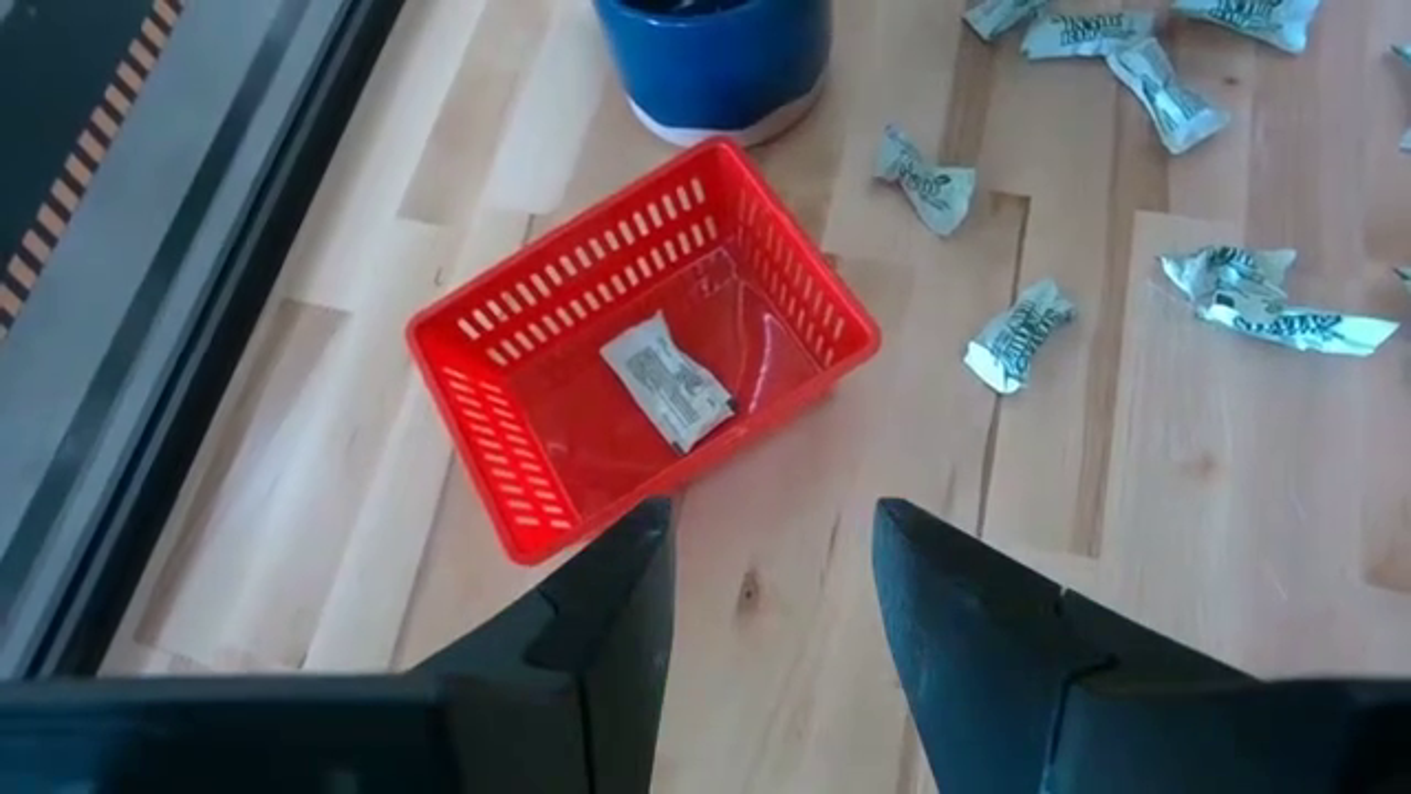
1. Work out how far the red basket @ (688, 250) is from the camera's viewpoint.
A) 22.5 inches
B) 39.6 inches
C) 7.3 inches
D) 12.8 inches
D
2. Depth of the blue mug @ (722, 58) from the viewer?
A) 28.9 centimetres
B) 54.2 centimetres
A
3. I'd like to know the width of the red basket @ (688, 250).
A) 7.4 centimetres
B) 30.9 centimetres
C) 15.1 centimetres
C
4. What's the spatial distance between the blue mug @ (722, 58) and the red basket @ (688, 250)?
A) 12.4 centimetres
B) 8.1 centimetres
B
